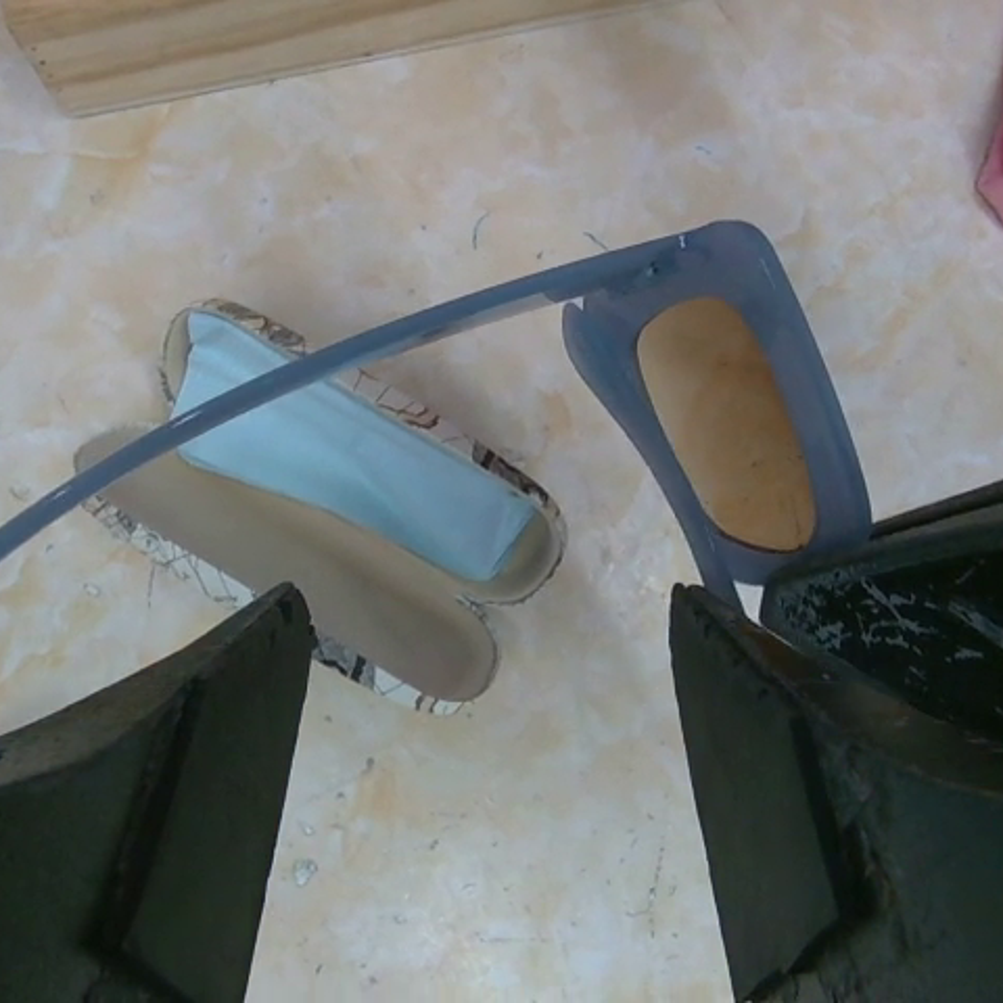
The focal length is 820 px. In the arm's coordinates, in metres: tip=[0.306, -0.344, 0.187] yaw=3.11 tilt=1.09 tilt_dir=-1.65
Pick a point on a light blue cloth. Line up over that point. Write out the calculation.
Light blue cloth: at (318, 448)
Where the gripper would land: (457, 645)
Offset right in the picture ≈ -0.051 m
Offset up in the picture ≈ 0.072 m
Picture right, in the arm's axes = (cos(yaw), sin(yaw)) = (cos(3.11), sin(3.11)) = (-1.000, 0.032)
Picture up, in the arm's axes = (-sin(yaw), cos(yaw)) = (-0.032, -1.000)
Move = offset right * picture right + offset up * picture up = -0.051 * (-1.000, 0.032) + 0.072 * (-0.032, -1.000) = (0.049, -0.074) m
New position = tip + move = (0.306, -0.344) + (0.049, -0.074) = (0.355, -0.418) m
Distance to move = sqrt(0.049^2 + (-0.074)^2) = 0.089 m
Lined up before moving (within 0.02 m)? 0.089 >= 0.02, so no
